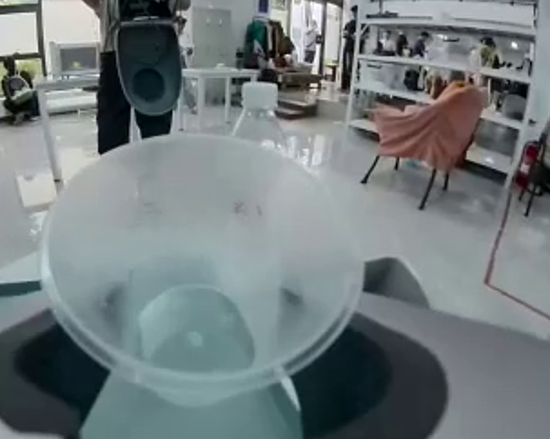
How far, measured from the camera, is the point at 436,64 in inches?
101.20

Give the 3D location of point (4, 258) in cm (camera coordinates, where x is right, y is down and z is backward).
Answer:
(-132.8, 29.4, -99.4)

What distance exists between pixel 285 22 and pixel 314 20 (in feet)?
2.571

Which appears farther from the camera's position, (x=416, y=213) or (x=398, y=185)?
(x=398, y=185)

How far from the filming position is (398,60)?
108.00 inches

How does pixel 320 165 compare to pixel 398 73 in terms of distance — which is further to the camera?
pixel 398 73

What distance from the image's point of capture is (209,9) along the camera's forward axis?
3.961 meters

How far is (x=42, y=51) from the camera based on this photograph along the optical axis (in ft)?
9.351

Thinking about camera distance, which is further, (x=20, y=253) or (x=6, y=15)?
(x=6, y=15)

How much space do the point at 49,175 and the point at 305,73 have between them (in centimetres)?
543.7

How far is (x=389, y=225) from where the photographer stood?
1.798m

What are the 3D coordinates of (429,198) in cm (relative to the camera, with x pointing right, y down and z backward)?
(122.1, -11.9, -216.9)

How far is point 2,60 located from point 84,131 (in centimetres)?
233.7

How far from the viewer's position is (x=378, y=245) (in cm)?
160.7

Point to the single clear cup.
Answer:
(196, 249)

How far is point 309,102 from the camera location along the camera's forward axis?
4.349m

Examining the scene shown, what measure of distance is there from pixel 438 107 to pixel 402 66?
1.837 meters

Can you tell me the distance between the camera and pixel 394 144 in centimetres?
201.5
